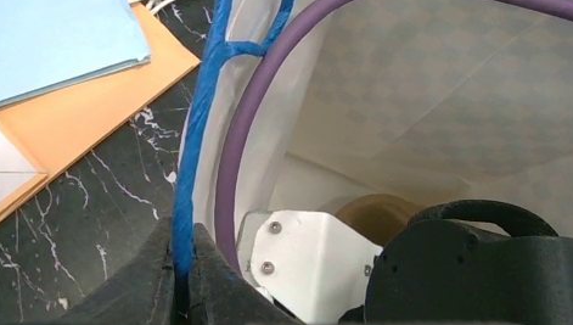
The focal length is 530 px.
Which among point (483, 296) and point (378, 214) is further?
point (378, 214)

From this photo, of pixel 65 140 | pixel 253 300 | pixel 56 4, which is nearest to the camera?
pixel 253 300

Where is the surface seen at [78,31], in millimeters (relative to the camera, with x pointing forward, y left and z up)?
(415, 172, 110)

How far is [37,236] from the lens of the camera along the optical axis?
14.34 inches

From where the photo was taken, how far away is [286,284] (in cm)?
22.3

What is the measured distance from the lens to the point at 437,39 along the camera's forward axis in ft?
0.89

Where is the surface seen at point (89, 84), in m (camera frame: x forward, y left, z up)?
(0.410, 0.161, 0.064)

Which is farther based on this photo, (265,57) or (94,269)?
(94,269)

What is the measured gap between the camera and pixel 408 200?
1.349 feet

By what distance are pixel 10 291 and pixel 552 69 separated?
1.156 ft

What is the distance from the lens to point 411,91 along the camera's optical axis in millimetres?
312

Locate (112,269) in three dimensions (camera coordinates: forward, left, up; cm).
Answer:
(37.2, 12.8, -7.9)

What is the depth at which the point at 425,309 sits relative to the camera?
6.87 inches

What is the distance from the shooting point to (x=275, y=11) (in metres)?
0.20

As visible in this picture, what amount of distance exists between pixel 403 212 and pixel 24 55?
0.32 m

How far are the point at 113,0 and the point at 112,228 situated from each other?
19.6cm

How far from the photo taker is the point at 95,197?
0.39 m

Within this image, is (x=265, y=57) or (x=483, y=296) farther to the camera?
(x=265, y=57)

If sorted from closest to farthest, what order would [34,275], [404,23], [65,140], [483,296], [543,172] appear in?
[483,296] < [404,23] < [543,172] < [34,275] < [65,140]

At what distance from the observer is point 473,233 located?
166 mm

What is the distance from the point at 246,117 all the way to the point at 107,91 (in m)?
0.27

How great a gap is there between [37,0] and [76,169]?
0.15 metres
